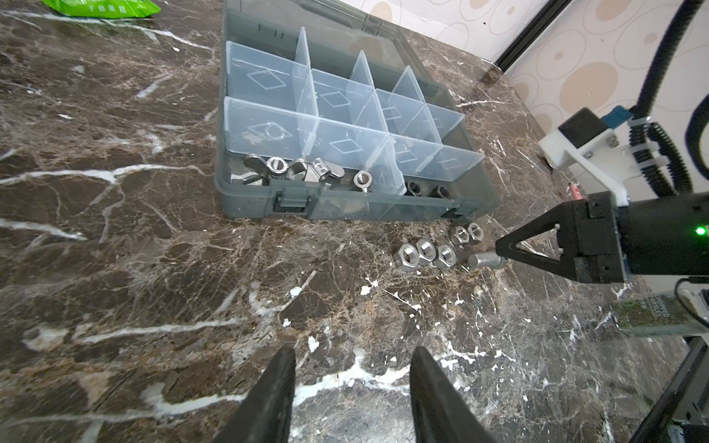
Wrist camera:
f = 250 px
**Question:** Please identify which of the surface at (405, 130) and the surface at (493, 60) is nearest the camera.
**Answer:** the surface at (405, 130)

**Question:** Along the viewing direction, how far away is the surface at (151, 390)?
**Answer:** 144 mm

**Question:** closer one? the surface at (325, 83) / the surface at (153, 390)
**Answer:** the surface at (153, 390)

